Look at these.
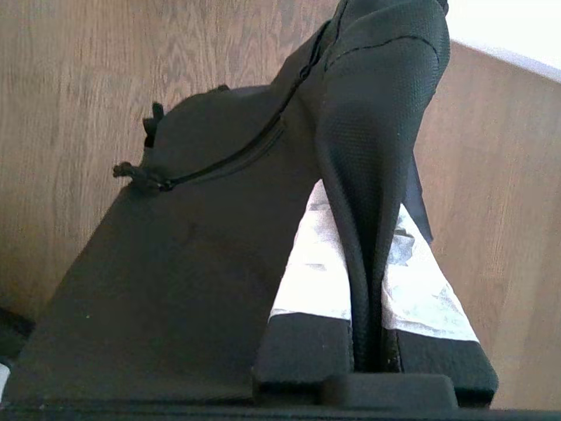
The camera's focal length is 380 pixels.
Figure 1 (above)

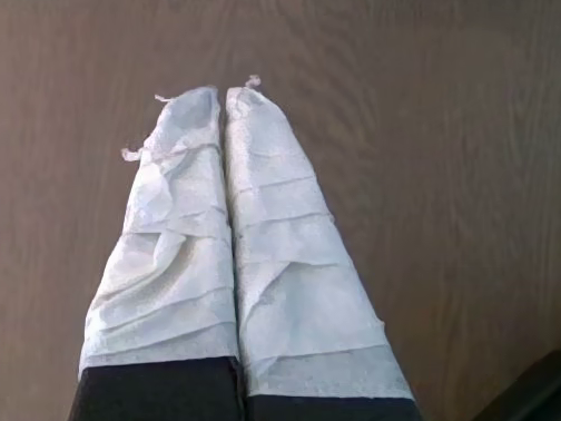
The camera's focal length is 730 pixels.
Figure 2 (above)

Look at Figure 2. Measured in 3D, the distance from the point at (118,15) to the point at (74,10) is 4.1 cm.
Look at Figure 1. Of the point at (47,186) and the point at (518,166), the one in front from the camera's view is the point at (47,186).
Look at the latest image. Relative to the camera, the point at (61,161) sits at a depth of 62.4 cm.
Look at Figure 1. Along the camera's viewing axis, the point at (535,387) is 95.4 cm out.
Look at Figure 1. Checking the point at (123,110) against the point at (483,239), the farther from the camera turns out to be the point at (483,239).
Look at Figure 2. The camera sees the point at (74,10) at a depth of 62.6 cm.
